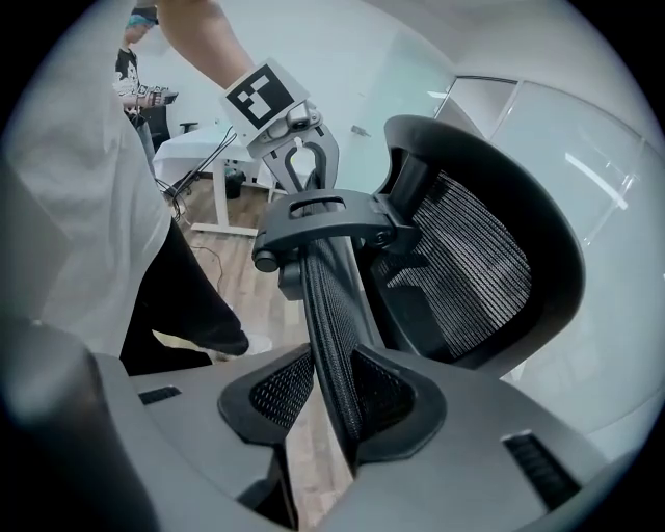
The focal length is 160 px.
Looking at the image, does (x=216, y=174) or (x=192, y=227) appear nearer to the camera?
(x=216, y=174)

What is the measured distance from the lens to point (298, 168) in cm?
146.9

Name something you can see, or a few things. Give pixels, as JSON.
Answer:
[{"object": "glass wall", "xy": [599, 156]}]

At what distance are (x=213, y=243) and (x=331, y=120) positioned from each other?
5.287 feet

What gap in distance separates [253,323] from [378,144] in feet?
6.85

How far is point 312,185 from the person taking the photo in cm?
22.9

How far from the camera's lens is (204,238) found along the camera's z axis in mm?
1002

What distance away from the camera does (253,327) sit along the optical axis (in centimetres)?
78.6

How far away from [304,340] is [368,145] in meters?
1.99

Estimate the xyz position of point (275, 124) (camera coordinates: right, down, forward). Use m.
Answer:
(-0.075, -0.184, 0.157)

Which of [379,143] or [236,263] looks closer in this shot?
[236,263]

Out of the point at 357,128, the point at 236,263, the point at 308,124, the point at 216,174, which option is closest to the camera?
the point at 308,124

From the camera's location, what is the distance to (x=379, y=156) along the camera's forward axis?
5.292ft

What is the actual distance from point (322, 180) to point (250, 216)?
1368 millimetres

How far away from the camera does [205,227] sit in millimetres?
1029

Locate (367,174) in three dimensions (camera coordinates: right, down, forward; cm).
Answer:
(42.5, -113.3, 177.1)

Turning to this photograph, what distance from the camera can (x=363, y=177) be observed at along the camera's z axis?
1801 mm

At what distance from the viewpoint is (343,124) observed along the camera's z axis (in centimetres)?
130.4
